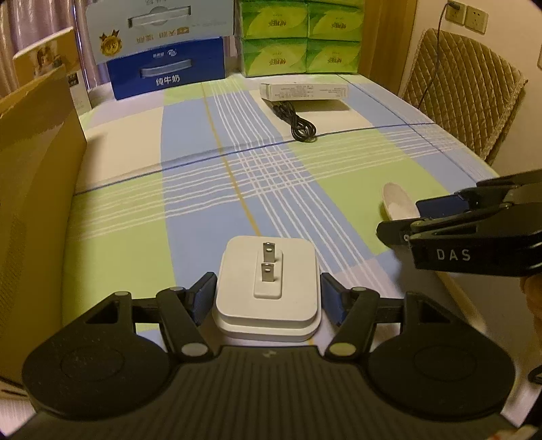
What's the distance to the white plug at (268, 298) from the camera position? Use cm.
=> 12.5 centimetres
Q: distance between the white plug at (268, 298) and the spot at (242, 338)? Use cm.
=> 3.1 centimetres
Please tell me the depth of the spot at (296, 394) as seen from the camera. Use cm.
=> 4.5 centimetres
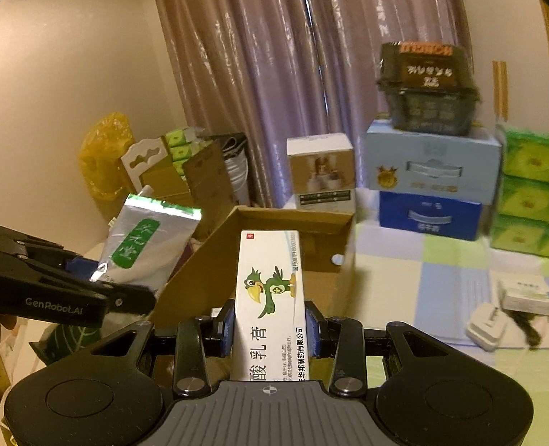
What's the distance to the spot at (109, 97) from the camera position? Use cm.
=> 132.6 centimetres
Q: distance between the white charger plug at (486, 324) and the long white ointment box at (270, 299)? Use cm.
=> 36.0 centimetres
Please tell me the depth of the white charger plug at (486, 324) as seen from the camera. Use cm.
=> 27.9 centimetres
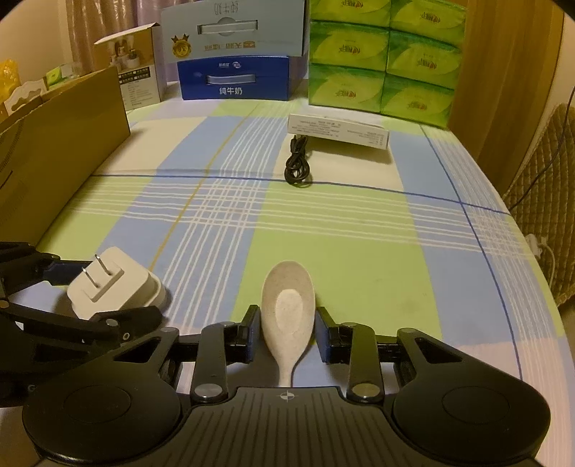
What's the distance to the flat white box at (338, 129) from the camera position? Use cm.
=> 29.2 centimetres
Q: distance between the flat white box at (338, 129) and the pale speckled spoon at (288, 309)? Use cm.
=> 23.3 centimetres
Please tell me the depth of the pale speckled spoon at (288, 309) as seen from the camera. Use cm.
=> 14.9 centimetres
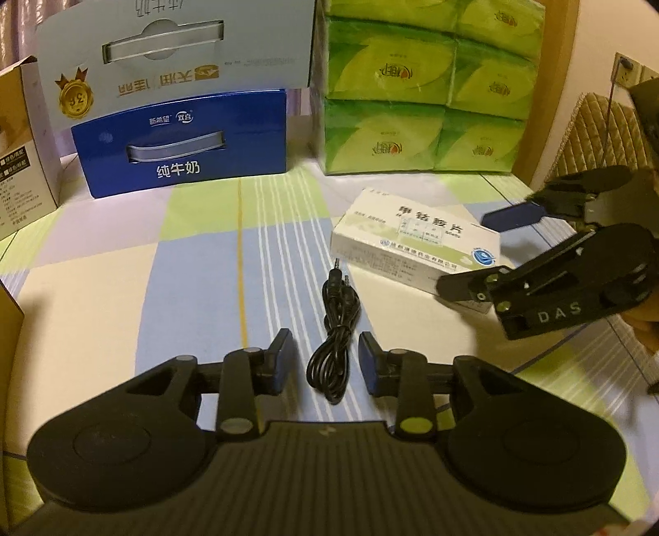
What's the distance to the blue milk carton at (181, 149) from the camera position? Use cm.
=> 26.4 centimetres
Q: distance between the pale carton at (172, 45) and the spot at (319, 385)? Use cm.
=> 28.7 centimetres
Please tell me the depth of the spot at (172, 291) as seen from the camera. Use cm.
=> 19.1 centimetres
